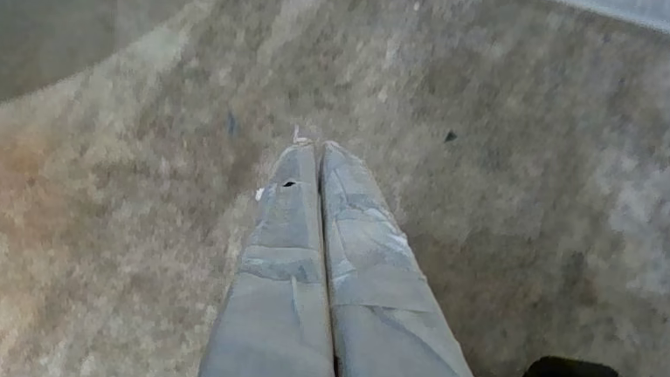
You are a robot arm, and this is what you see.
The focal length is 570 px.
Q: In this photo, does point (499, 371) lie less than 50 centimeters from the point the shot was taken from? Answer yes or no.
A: No
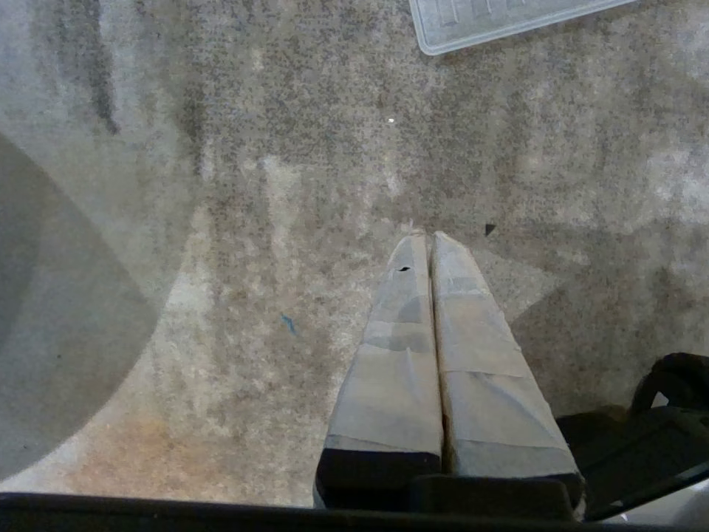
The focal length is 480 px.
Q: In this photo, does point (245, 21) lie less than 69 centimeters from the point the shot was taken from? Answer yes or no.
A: Yes
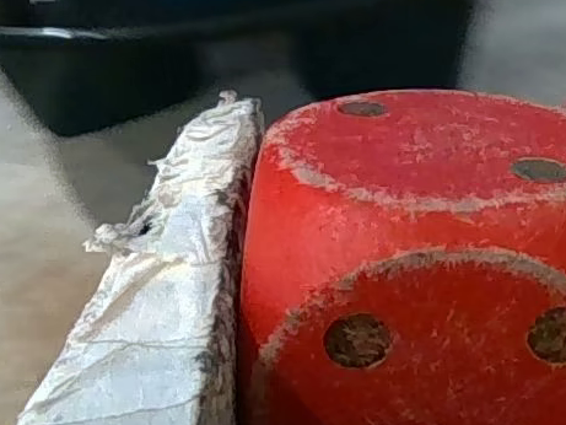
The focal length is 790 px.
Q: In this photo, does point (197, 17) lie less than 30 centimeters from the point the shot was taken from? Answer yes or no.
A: No
